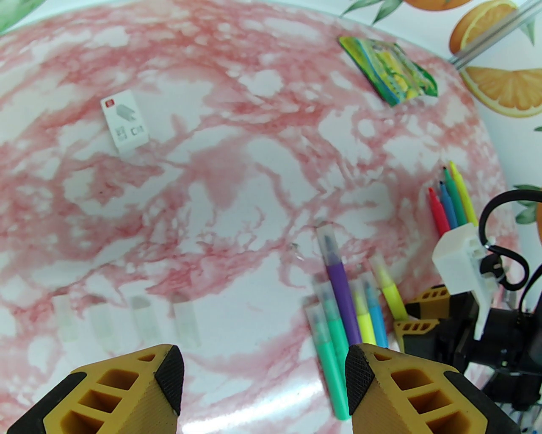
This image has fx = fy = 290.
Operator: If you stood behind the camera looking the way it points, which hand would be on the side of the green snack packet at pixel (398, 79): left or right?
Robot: right
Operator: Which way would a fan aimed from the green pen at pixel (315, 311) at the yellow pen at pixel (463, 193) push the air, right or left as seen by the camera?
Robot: right
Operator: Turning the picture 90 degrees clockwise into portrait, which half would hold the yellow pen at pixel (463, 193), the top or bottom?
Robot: bottom
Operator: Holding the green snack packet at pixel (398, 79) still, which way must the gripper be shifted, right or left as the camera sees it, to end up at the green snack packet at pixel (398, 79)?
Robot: right
